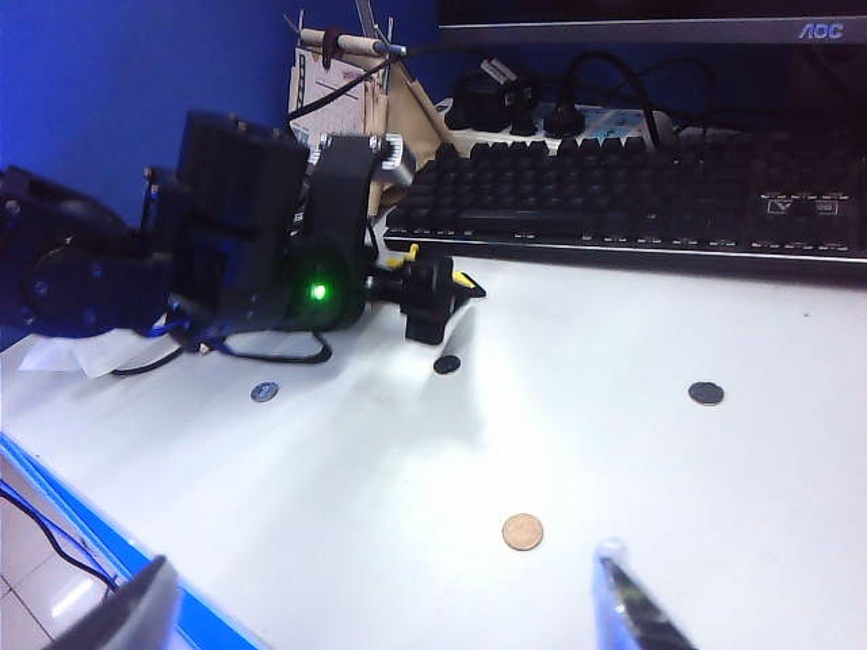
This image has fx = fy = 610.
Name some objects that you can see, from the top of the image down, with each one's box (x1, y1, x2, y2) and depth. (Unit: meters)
1. black power adapter: [446, 60, 539, 135], 0.608 m
2. white power strip: [436, 98, 675, 156], 0.594 m
3. black power plug: [543, 102, 585, 138], 0.578 m
4. black keyboard: [385, 135, 867, 280], 0.424 m
5. dark round coin: [688, 382, 725, 405], 0.355 m
6. dark round coin: [251, 382, 279, 402], 0.435 m
7. copper coin: [503, 513, 543, 551], 0.309 m

